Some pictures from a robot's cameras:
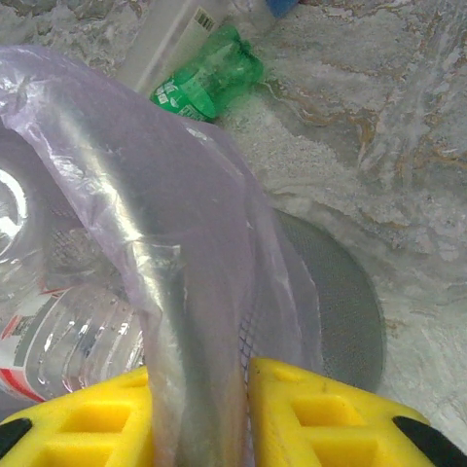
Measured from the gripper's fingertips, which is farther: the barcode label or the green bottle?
the barcode label
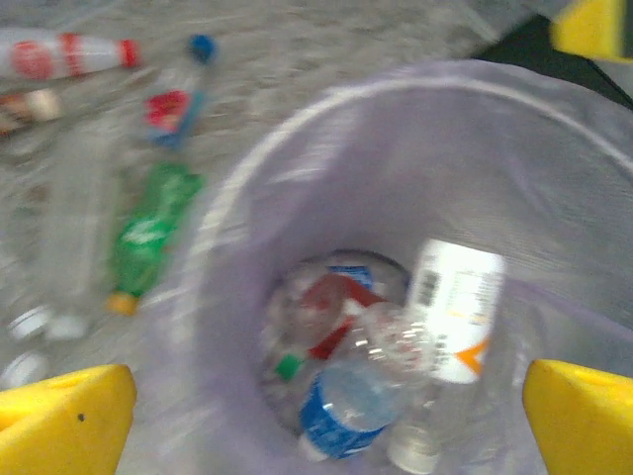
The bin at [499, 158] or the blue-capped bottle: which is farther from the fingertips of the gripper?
the blue-capped bottle
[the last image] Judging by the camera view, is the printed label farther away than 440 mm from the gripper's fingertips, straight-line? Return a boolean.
false
